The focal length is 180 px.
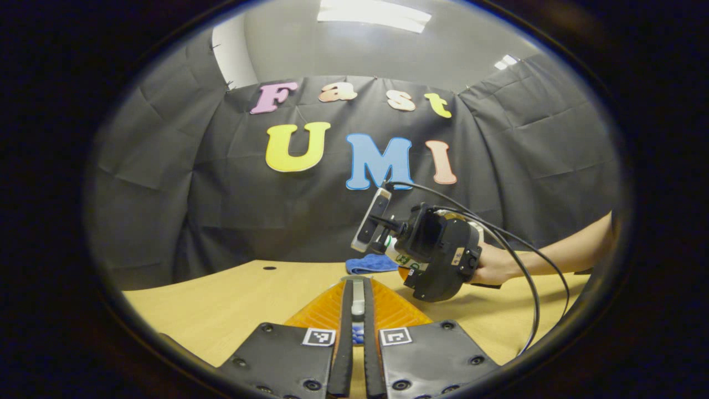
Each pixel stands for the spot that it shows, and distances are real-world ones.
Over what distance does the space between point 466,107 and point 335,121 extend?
1.03m

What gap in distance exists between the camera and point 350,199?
0.84 m

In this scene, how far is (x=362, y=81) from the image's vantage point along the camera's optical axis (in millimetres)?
980

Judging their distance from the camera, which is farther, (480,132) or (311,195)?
(480,132)

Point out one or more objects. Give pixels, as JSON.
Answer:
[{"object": "lid", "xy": [358, 291]}]

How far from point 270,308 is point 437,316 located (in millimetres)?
354

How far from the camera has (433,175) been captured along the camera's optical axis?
3.018 ft

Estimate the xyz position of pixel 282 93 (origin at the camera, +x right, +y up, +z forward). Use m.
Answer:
(-0.509, 0.836, 0.884)

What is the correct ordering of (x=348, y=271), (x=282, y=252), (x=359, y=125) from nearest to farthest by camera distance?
(x=348, y=271)
(x=282, y=252)
(x=359, y=125)

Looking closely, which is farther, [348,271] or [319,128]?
[319,128]

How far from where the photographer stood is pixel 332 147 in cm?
86.5

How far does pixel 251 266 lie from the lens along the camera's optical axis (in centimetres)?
65.9

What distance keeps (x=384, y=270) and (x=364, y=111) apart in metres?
0.96

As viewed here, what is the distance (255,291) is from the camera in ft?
1.27

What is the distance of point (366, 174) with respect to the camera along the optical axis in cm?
86.6

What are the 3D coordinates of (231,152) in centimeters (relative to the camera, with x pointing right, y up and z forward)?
(-71.0, 33.0, 77.1)

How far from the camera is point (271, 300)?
1.119ft

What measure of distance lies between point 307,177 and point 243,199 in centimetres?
35.5
